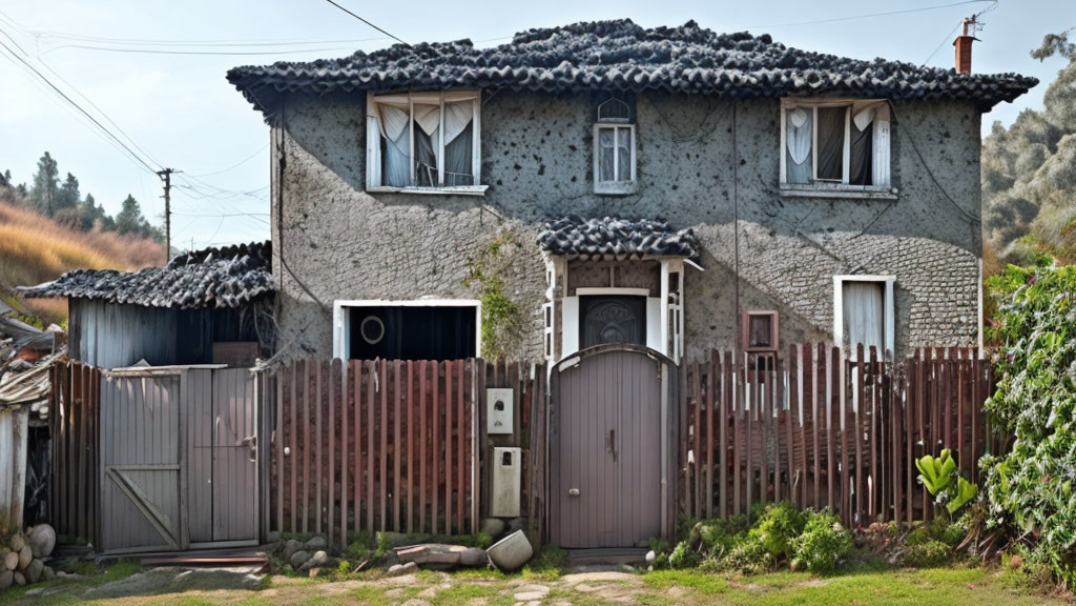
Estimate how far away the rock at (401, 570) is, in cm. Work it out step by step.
Edges: (386, 573), (417, 566)
True size ≈ 29.5 cm
Apparent size = √((417 − 386)² + (573 − 566)²) = 32 px
Focal length ≈ 880 px
Depth = focal length × true size ÷ apparent size = 880 × 29.5 ÷ 32 = 811.2 cm
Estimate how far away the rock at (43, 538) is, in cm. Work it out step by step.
Edges: (41, 523), (41, 558)
True size ≈ 32.3 cm
Apparent size = 558 − 523 = 35 px
Depth = focal length × true size ÷ apparent size = 880 × 32.3 ÷ 35 = 812.1 cm
